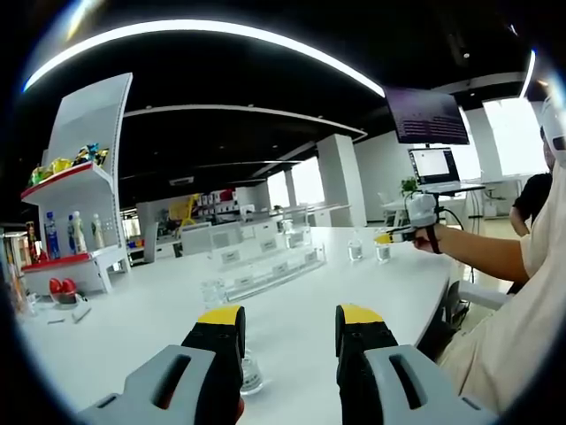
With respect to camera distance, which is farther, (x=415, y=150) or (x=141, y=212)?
(x=141, y=212)

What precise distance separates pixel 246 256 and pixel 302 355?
318 millimetres

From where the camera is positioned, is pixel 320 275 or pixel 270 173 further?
pixel 270 173

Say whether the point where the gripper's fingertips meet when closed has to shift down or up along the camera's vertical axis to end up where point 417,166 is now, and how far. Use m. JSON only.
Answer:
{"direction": "up", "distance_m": 0.320}

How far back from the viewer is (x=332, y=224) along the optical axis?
475.9 cm

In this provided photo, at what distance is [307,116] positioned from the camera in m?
3.394

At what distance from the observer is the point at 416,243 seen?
0.408m

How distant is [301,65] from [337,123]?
6.976 ft

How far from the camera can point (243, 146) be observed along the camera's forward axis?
4460 mm

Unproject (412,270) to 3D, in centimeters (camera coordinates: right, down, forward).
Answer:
(30.2, 13.4, 37.0)

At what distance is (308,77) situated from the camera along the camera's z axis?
2.375m

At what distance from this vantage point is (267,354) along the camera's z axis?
21.2 centimetres

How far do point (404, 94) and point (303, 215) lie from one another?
242.2cm

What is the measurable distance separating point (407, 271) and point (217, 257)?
1.572 ft

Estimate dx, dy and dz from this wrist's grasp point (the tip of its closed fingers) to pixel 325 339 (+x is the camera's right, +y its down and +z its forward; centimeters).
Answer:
(5.7, 13.2, 10.5)

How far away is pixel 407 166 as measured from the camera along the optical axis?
13.477 feet

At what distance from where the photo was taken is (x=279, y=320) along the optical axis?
11.96 inches

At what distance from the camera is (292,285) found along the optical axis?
457 mm

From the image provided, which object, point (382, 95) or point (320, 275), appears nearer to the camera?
point (320, 275)

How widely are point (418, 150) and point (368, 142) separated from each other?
15.770 feet

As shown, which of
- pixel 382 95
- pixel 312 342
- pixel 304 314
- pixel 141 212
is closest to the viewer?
pixel 312 342

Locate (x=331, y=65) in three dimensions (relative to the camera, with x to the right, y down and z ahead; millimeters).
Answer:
(528, -1858, 1728)

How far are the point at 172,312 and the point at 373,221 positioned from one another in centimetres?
563.4

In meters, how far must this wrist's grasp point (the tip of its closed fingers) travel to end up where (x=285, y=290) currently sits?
0.334

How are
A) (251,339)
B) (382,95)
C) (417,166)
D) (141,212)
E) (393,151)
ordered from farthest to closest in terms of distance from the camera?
(141,212)
(393,151)
(382,95)
(417,166)
(251,339)

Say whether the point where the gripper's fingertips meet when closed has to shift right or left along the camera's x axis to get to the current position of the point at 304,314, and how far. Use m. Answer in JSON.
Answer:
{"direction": "right", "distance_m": 0.032}

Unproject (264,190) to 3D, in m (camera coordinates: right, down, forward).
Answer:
(-0.758, -0.790, 5.875)
